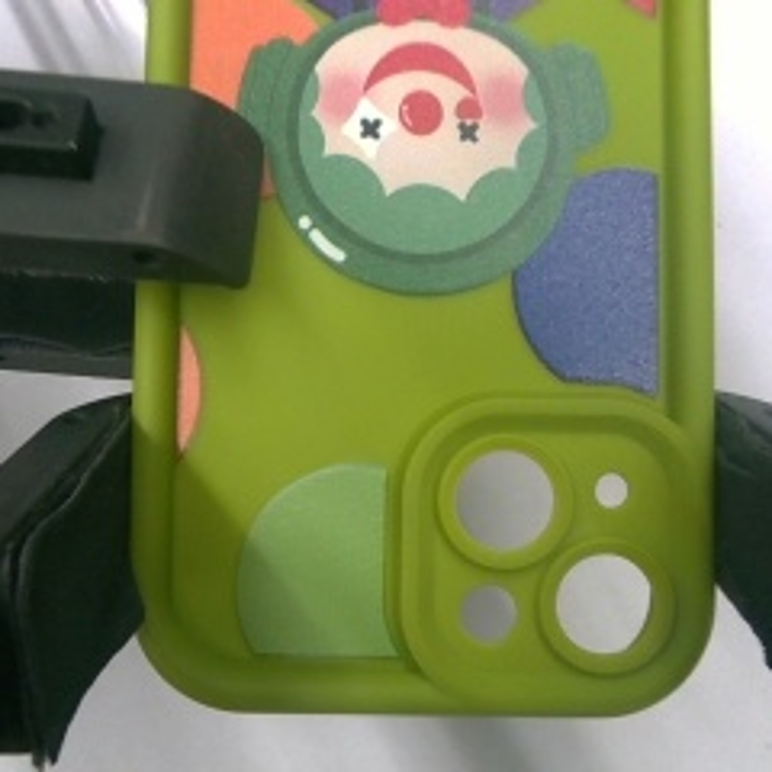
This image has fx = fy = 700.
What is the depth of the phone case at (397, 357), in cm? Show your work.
Real size ≈ 6.7 cm
Endpoints: (136, 357), (709, 357)
Size in the image = 709 - 136 = 573 px
Depth = focal length * real size / size in the image = 700 * 6.7 / 573 = 8.2 cm
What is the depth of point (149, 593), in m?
0.08
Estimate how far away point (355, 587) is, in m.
0.08
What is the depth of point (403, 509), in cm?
8.1
